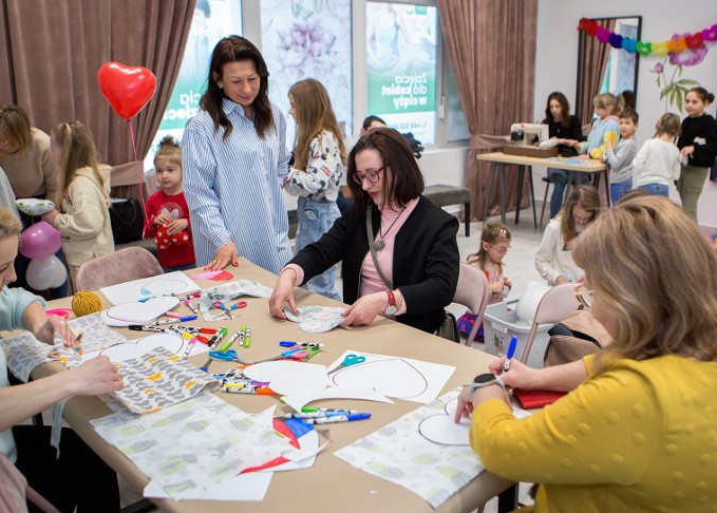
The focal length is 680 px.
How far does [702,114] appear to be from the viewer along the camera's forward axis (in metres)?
5.71

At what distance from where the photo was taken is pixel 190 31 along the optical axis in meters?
4.83

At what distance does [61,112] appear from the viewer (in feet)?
13.5

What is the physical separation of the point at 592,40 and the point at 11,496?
683 cm

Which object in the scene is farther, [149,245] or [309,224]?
[149,245]

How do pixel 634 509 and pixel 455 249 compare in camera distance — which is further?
pixel 455 249

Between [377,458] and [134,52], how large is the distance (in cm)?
388

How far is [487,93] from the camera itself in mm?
6700

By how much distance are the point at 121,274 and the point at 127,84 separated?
140 cm

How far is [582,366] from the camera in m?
1.40

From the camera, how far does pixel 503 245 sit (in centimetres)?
330

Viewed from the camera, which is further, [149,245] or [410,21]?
[410,21]

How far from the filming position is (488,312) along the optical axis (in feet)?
9.14

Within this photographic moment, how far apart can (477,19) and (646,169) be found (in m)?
2.20

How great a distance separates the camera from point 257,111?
2.57 m

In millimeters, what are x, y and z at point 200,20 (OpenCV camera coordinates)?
(-1152, -1715, 4882)

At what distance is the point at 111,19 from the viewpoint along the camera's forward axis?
426 centimetres

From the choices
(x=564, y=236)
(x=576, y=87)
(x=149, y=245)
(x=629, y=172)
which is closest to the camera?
(x=564, y=236)

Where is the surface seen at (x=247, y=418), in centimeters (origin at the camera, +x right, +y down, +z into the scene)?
(-23, 33, 137)

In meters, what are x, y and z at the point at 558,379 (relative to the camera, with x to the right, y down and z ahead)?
(0.41, 0.25, 1.40)

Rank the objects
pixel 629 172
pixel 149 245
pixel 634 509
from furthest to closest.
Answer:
pixel 629 172, pixel 149 245, pixel 634 509

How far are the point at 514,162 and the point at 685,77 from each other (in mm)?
1715

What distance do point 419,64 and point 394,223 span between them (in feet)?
15.3
